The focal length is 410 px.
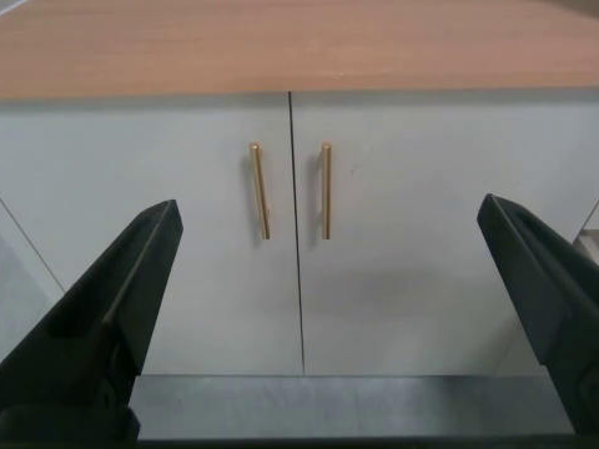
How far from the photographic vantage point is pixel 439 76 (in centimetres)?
35.7

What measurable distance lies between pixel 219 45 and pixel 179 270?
0.988 feet

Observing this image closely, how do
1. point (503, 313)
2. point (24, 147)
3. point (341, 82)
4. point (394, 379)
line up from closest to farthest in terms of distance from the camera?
point (341, 82), point (24, 147), point (503, 313), point (394, 379)

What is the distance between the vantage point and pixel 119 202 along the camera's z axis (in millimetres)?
480

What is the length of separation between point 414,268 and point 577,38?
1.022ft

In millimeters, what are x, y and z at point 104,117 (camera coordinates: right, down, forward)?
(-192, -105, 403)

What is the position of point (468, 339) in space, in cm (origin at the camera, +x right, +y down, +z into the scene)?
(28.7, 19.6, 68.7)

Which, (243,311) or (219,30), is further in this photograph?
(243,311)

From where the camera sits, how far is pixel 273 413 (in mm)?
834

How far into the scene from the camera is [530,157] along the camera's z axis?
0.434m

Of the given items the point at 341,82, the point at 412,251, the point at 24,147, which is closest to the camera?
the point at 341,82

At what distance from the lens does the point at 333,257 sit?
537 mm

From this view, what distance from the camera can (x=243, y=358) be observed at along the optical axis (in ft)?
2.363

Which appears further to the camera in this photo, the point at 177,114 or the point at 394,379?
the point at 394,379

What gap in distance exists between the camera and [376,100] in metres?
0.387

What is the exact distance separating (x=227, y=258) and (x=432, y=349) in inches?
15.96

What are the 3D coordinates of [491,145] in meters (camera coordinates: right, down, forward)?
(0.198, -0.082, 0.421)

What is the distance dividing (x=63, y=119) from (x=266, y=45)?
0.702 feet

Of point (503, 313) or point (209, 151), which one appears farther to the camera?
point (503, 313)

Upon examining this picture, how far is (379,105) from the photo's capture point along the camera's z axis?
390mm

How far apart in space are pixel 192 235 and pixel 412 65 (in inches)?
12.52

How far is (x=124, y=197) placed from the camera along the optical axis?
0.475 m

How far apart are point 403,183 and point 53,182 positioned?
394 millimetres
